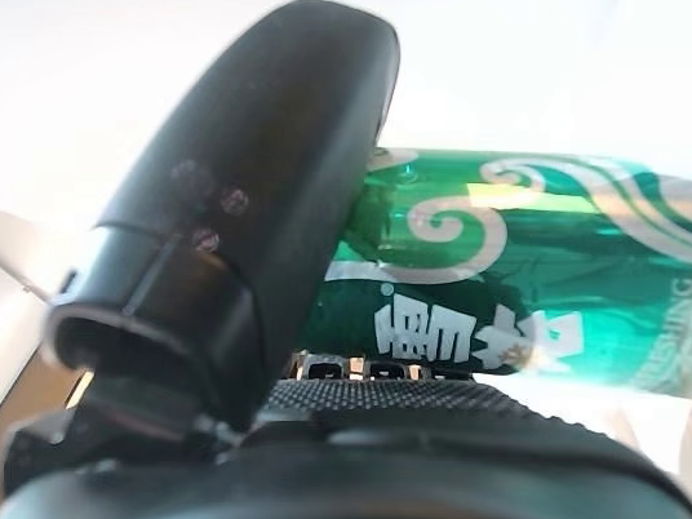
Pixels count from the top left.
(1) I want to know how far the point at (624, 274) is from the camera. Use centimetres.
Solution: 8.2 centimetres
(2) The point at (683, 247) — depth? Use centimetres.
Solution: 8.1 centimetres
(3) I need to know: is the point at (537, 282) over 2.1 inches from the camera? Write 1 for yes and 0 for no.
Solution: 1
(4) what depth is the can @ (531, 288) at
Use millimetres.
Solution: 82 millimetres
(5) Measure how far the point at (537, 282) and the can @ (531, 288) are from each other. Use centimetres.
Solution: 0.2 centimetres
